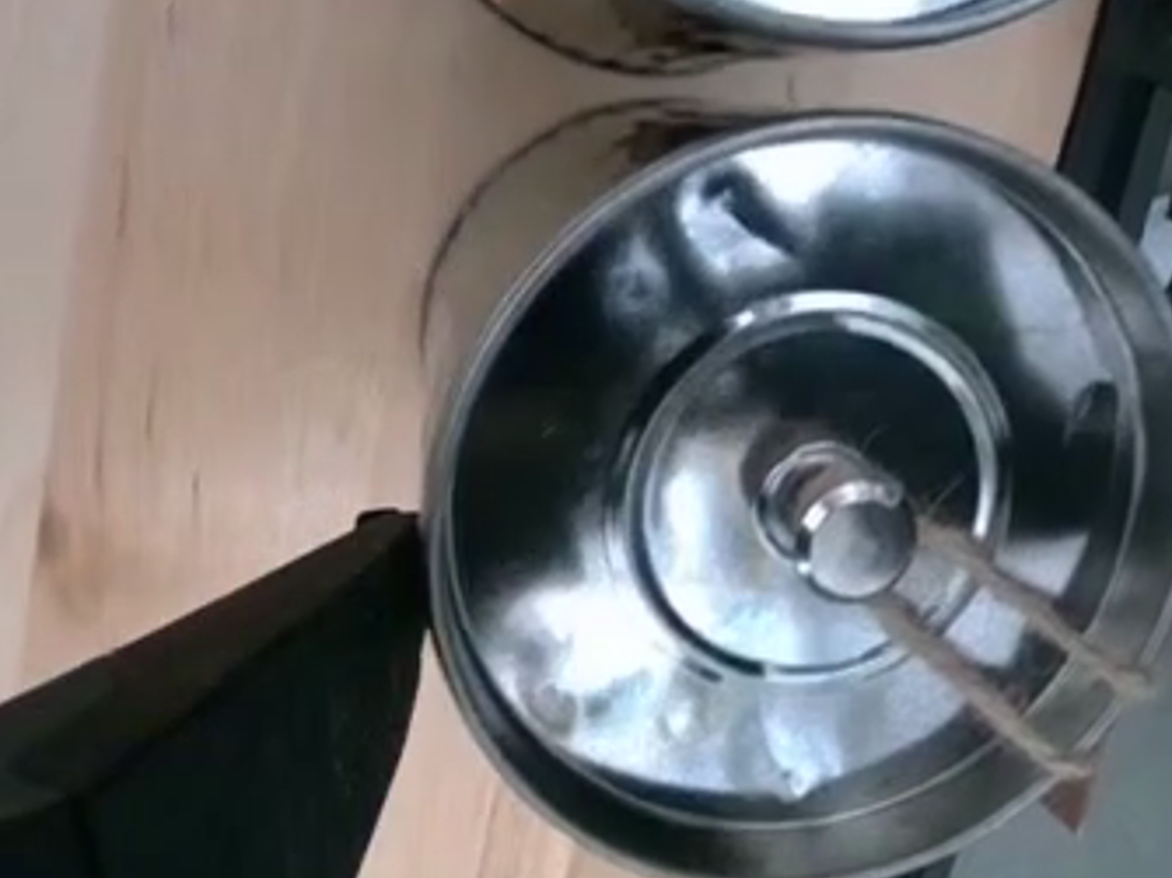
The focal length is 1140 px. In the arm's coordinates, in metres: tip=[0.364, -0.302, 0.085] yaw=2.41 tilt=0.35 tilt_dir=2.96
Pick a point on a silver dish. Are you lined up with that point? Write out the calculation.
Silver dish: pixel (795, 505)
Going straight down, the gripper lands at: (837, 571)
Gap right in the image ≈ -0.006 m
Gap up in the image ≈ 0.008 m
Image right, in the arm's axes = (cos(yaw), sin(yaw)) = (cos(2.41), sin(2.41)) = (-0.744, 0.668)
Image up, in the arm's axes = (-sin(yaw), cos(yaw)) = (-0.668, -0.744)
Move = gap right × image right + gap up × image up = -0.006 × (-0.744, 0.668) + 0.008 × (-0.668, -0.744) = (-0.001, -0.010) m
New position = tip + move = (0.364, -0.302) + (-0.001, -0.010) = (0.363, -0.312) m
Length of the move = √((-0.001)² + (-0.010)²) = 0.010 m
Lined up (within 0.02 m)? 0.010 < 0.02, so yes
